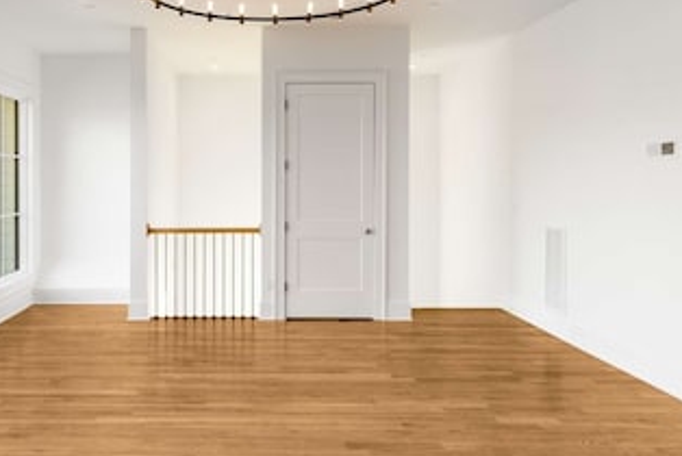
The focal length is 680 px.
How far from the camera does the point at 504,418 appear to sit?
4132 mm

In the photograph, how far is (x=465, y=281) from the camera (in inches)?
339

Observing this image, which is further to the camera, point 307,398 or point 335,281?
point 335,281

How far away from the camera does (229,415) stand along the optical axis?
155 inches

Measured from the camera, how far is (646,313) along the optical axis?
5.07 meters

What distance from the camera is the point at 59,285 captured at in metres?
7.31

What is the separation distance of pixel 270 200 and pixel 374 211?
1019 millimetres

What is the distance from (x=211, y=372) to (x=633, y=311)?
303 cm

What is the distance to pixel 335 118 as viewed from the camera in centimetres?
664

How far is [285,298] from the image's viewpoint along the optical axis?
672cm

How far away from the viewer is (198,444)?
11.5 feet

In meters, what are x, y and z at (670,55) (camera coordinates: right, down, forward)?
(2.08, -1.13, 4.74)

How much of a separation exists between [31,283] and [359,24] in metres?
4.43

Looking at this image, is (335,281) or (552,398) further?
(335,281)

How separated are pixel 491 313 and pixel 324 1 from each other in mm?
3630

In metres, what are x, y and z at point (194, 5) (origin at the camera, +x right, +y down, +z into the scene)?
(-1.26, -1.90, 5.60)

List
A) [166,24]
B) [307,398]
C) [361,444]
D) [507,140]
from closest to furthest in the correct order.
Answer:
[361,444], [307,398], [166,24], [507,140]

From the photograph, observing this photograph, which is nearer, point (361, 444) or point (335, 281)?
point (361, 444)

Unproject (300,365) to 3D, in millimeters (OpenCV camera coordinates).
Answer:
(-325, 1021, 5104)

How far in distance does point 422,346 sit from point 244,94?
4715 mm

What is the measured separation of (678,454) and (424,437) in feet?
4.00

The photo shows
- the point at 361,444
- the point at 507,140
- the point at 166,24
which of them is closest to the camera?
the point at 361,444

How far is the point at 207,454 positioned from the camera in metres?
3.36
